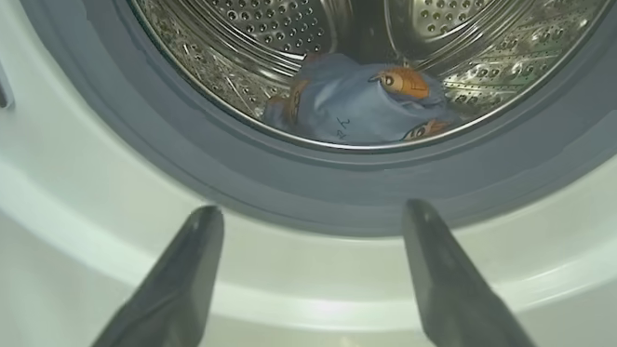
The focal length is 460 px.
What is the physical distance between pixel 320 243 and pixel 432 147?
10.1 centimetres

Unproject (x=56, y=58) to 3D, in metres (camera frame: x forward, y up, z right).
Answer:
(0.208, 0.053, -0.116)

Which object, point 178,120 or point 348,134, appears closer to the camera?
point 178,120

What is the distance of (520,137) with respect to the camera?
27.1 centimetres

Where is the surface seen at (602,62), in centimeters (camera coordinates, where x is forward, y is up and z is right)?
(23.6, 6.0, 16.1)

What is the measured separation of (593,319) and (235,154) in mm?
268

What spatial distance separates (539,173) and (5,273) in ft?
1.064

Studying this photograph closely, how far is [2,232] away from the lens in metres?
0.263

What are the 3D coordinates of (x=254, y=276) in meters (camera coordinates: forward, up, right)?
(0.314, -0.069, -0.036)

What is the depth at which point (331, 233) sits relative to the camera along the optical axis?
289 millimetres

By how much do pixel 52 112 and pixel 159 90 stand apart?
0.053m

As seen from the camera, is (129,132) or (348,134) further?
(348,134)

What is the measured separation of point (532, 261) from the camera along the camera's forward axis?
298 mm

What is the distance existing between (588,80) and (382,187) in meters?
0.132

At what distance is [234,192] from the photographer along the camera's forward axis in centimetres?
26.4

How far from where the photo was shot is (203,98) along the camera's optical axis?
0.300m

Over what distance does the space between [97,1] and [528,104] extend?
0.255 m

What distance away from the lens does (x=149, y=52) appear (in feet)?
0.852

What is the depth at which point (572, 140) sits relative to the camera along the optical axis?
23.8 cm

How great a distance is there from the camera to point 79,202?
268 millimetres
